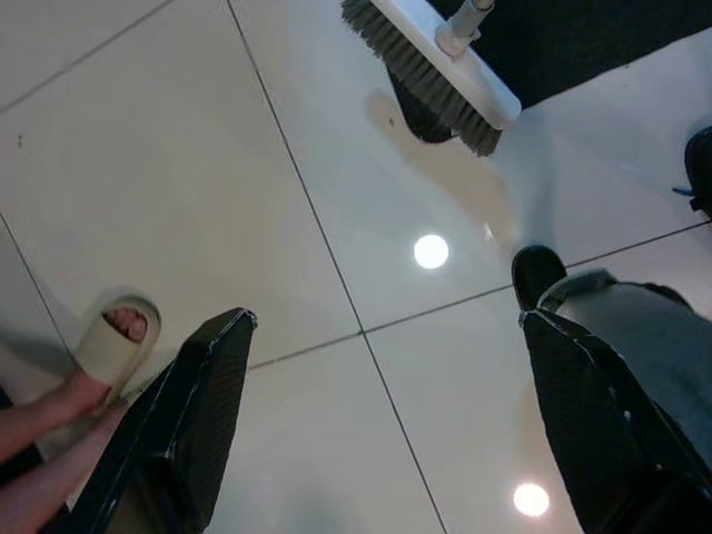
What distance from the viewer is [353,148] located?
23.91 inches

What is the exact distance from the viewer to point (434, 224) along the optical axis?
604 mm

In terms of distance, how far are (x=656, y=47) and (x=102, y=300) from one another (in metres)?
0.857

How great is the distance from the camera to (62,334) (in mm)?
771

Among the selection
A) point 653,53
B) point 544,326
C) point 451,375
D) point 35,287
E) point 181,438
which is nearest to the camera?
point 181,438

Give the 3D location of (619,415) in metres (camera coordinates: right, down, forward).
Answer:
(0.042, 0.025, 0.074)

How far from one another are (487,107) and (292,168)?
31.1 cm

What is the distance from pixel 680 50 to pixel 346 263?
0.467 metres

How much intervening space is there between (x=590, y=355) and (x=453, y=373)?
1.889 feet

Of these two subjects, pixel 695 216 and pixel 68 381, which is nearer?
pixel 695 216

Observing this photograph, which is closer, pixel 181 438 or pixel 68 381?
pixel 181 438

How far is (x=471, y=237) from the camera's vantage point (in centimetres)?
59.6

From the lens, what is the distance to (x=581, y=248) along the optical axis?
22.33 inches

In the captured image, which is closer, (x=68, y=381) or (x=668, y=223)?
(x=668, y=223)

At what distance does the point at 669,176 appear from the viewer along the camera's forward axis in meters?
0.534

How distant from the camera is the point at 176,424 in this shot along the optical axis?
0.231ft

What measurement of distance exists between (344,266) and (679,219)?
1.379 feet

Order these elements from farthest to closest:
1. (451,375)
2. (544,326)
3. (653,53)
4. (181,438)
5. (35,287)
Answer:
(35,287) → (451,375) → (653,53) → (544,326) → (181,438)

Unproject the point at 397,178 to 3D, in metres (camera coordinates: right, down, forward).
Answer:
(0.051, -0.114, 0.602)

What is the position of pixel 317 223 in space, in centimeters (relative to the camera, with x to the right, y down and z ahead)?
(-5.9, -5.9, 64.1)

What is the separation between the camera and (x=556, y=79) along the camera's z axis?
534 millimetres

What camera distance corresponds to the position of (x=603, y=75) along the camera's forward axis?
528 mm

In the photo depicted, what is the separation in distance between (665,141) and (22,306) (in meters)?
1.007
